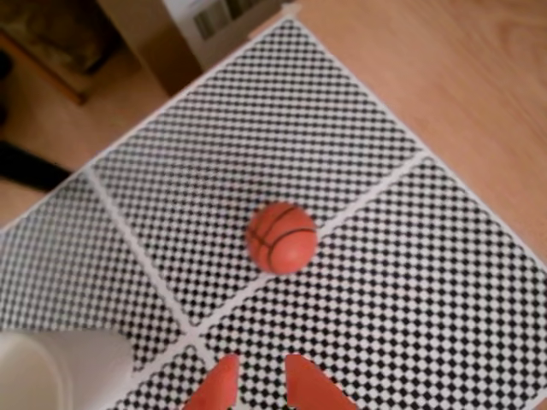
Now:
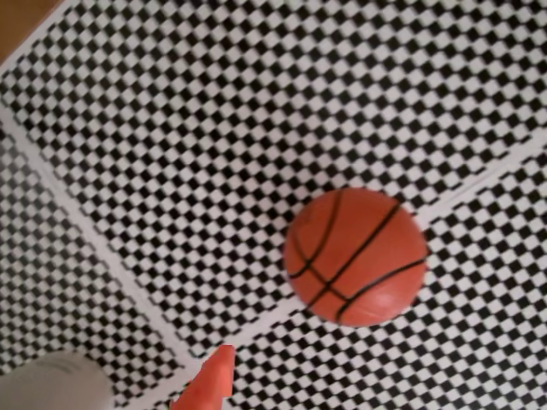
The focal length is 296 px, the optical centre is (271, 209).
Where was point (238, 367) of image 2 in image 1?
[222, 332]
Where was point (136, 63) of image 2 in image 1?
[171, 153]
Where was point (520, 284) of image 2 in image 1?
[393, 265]
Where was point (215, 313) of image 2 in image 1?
[208, 293]
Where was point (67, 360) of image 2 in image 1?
[108, 332]
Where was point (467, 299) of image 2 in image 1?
[362, 276]
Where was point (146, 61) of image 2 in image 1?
[177, 152]
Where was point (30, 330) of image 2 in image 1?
[83, 315]
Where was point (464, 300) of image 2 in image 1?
[360, 277]
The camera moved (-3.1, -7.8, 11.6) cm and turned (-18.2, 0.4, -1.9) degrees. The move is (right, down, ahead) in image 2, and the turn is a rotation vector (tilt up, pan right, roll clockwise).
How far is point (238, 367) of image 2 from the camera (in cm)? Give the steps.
Same point in image 1: (222, 332)
Lens distortion: small
With the camera's turn undone = (222, 332) rotated by (18.2, -0.4, 1.9) degrees = (221, 230)
Shift in y = 230 - 367 = -137 px
Pixels from centre = 230 - 209 = 21 px
Depth = (focal length * move down - pixels from centre * move ahead) / shift = (296 * (-7.8) - 21 * 11.6) / (-137) = (-2308.8 - 243.6) / (-137) = -2552.4 / (-137) = 18.6 cm
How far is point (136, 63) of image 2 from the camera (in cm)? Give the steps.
Same point in image 1: (171, 153)
Lens distortion: small
With the camera's turn undone = (171, 153) rotated by (18.2, -0.4, 1.9) degrees = (160, 41)
Shift in x = 160 - 136 = 24 px
Pixels from centre = 160 - 271 = -111 px
Depth = (focal length * move right - pixels from centre * move ahead) / shift = (296 * (-3.1) - (-111) * 11.6) / 24 = (-917.6 - (-1287.6)) / 24 = 370 / 24 = 15.4 cm
